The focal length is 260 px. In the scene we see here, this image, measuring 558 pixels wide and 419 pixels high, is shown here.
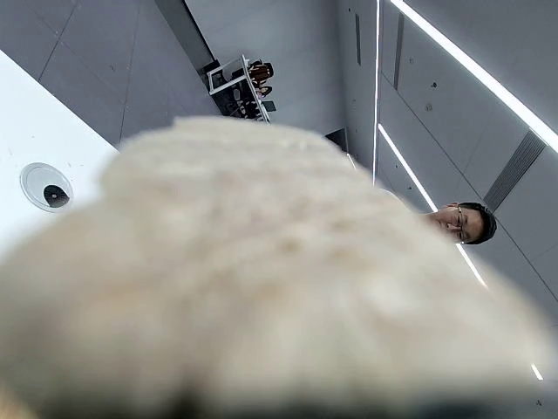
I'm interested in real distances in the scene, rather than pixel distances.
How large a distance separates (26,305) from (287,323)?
0.250 ft

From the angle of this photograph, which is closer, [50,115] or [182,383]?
[182,383]

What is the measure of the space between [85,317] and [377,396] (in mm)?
80

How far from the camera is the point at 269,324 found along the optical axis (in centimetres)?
7.6

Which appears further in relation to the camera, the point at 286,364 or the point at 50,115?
the point at 50,115

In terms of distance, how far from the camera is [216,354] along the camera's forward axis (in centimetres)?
6.8

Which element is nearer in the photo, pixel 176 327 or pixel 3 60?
pixel 176 327

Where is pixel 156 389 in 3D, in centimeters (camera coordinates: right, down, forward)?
(-2.9, 4.1, 6.4)

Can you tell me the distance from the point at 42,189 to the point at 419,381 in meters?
0.352

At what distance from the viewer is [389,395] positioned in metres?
0.069

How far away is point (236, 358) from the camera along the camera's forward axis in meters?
0.068

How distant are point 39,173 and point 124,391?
310mm

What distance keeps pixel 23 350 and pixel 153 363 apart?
0.037 metres

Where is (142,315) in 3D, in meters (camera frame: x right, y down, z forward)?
(-0.037, 0.026, 0.073)

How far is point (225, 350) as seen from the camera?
0.225 feet

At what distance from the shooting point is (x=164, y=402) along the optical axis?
0.063m

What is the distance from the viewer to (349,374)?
0.230ft

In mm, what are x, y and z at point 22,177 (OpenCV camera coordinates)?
(-248, -42, 255)

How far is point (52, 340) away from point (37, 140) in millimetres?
315

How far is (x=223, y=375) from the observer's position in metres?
0.065

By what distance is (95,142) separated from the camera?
0.362 meters
